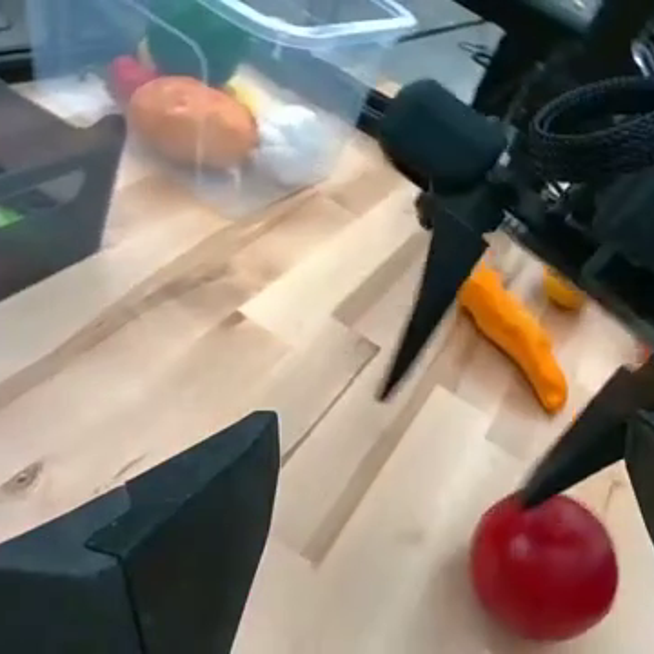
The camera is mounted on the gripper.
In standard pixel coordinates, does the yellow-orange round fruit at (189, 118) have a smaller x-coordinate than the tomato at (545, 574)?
yes

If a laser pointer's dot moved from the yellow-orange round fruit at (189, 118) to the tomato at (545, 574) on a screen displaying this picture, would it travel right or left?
right

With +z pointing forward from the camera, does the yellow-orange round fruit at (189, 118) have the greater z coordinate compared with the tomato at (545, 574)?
yes

